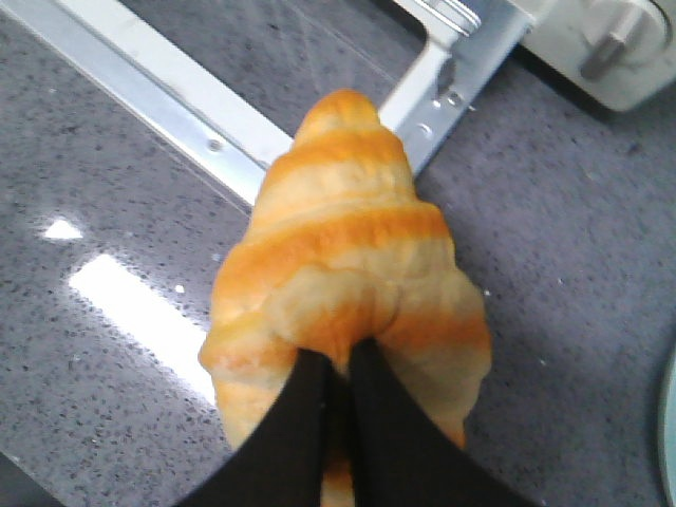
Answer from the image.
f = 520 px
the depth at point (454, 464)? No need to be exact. Point (454, 464) sits about 7cm away.
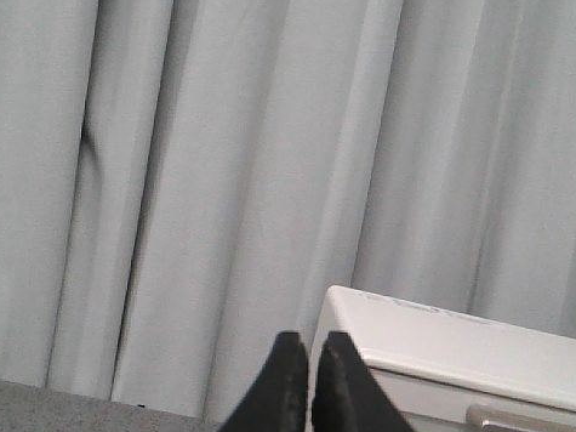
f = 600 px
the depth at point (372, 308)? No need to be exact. Point (372, 308) sits about 52cm away.
